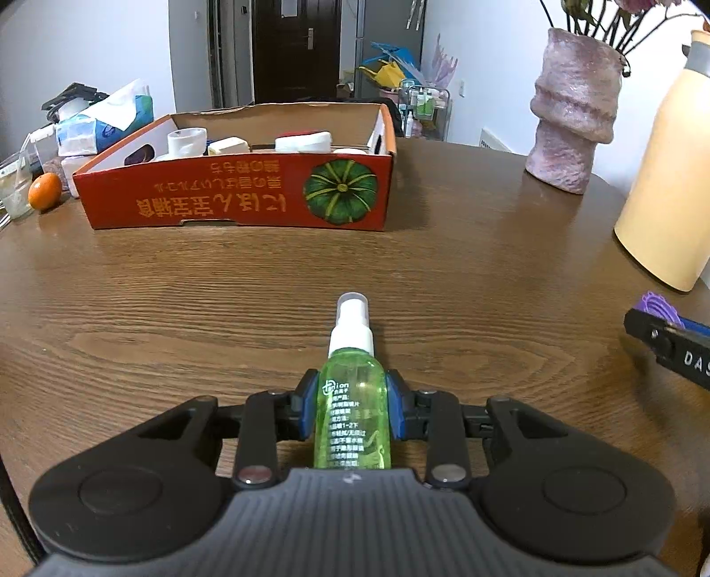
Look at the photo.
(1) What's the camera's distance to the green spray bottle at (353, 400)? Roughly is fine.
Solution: 0.12 m
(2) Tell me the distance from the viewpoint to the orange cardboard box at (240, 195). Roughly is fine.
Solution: 0.25 m
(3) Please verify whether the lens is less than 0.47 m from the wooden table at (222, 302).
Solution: yep
